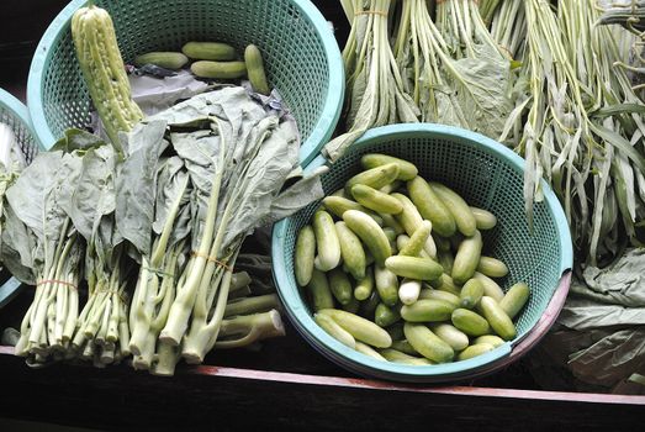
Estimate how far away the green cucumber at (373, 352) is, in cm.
137.7
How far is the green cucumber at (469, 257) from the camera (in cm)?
148.2
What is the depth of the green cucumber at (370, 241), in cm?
143.9
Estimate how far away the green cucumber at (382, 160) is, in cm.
153.0
